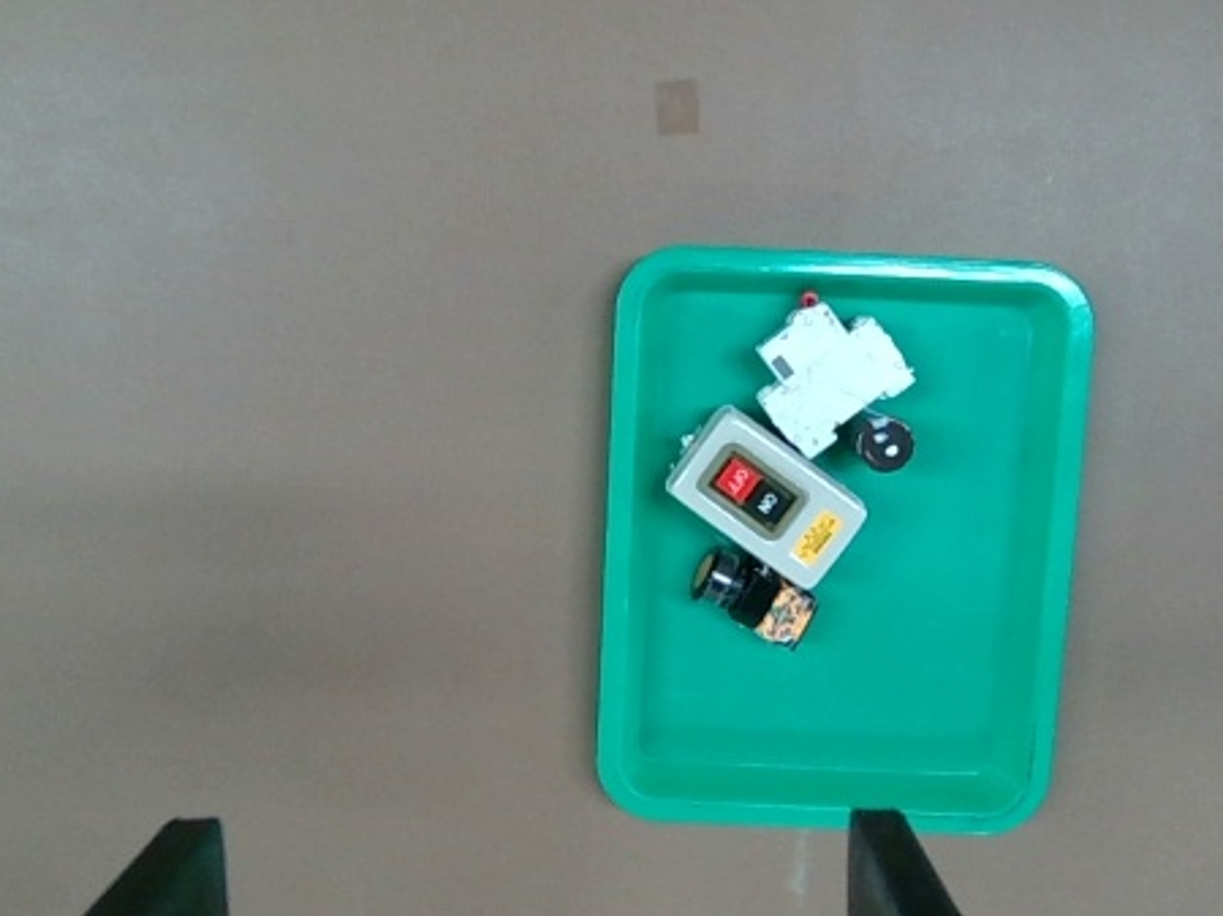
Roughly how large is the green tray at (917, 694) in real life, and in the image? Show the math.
Physical span ~ 33.1 cm
Edges: (830, 824), (857, 257)
Apparent span = sqrt((857 - 830)**2 + (824 - 257)**2) = 568 px
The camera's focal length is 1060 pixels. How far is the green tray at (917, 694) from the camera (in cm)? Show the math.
Distance = focal length * physical span / apparent span = 1060 * 33.1 / 568 = 61.8 cm
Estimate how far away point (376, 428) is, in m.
0.62
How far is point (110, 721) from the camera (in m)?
0.65
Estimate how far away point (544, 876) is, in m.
0.65
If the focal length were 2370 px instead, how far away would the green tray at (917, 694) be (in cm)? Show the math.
Distance = focal length * physical span / apparent span = 2370 * 33.1 / 568 = 138.1 cm
